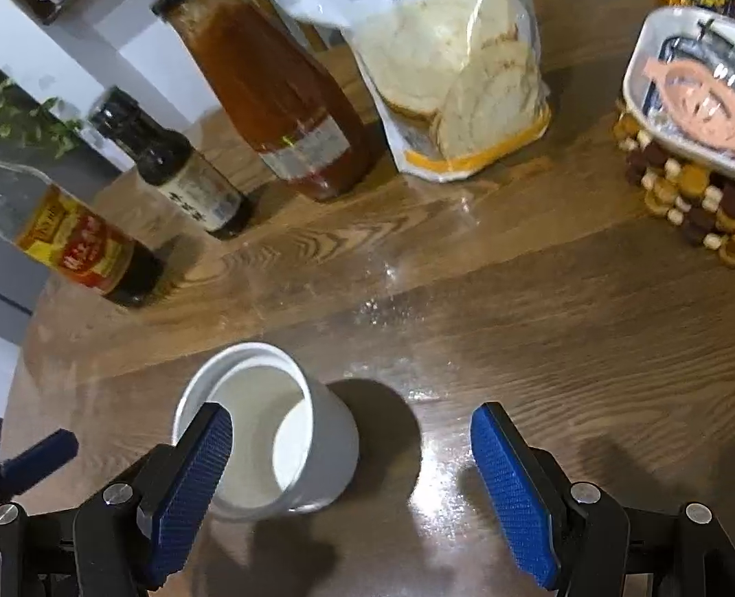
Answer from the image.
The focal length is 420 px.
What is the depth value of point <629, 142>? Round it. Approx. 8 in
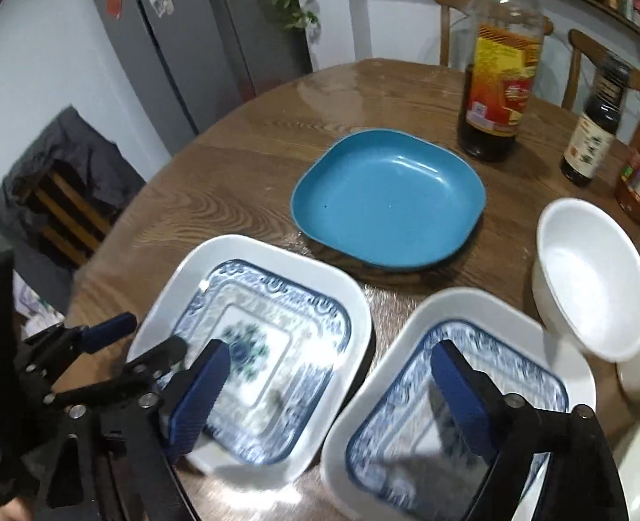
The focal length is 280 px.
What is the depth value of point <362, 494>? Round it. Approx. 5 in
